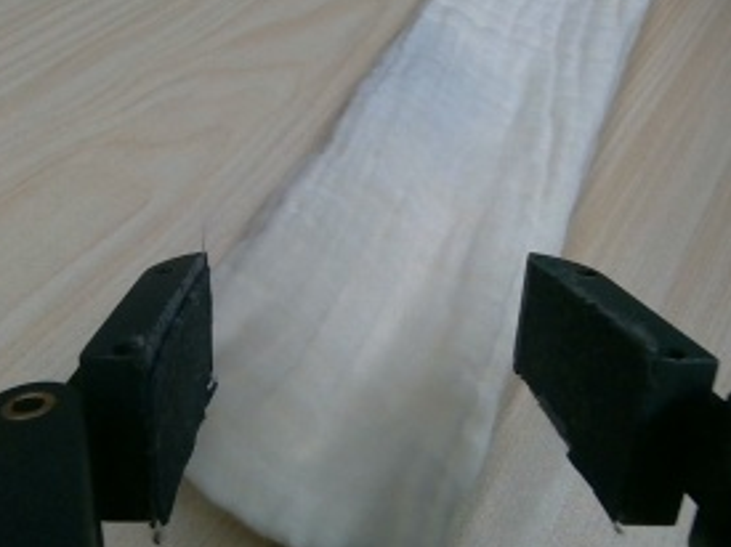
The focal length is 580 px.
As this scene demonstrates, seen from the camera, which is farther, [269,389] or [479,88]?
[479,88]

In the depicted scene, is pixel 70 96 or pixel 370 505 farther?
pixel 70 96

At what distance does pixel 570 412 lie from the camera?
0.090 meters

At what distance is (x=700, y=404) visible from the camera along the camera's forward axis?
0.242ft

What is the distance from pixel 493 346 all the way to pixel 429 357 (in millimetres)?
17

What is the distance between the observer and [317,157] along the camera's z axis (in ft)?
0.544

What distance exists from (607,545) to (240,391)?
0.084m

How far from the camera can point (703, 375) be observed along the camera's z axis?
0.073 meters

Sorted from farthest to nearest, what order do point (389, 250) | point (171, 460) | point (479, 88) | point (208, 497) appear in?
1. point (479, 88)
2. point (389, 250)
3. point (208, 497)
4. point (171, 460)

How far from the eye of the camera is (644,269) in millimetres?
164

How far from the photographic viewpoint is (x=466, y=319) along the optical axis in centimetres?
14.7

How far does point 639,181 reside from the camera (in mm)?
181

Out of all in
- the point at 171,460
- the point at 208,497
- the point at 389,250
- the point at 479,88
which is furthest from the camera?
the point at 479,88

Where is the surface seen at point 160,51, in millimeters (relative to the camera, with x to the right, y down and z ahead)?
(-66, -72, 178)

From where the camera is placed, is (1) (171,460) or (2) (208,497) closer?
(1) (171,460)

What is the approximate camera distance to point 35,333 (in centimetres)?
12.7

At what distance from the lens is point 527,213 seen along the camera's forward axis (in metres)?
0.167

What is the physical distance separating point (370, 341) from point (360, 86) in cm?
8.8

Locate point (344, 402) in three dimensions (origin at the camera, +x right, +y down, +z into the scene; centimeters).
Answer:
(-0.5, 2.9, 13.1)

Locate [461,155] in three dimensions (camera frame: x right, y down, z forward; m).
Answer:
(0.028, -0.036, 0.175)

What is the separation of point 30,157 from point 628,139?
181mm

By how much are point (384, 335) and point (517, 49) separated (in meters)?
0.123

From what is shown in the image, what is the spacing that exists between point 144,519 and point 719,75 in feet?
0.766
